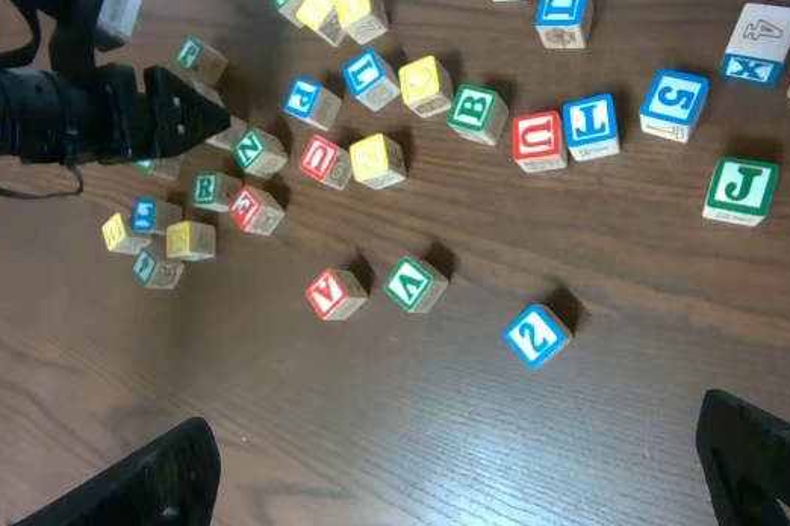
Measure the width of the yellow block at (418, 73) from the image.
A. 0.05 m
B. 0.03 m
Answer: B
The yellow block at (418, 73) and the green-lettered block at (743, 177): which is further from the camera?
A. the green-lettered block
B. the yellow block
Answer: B
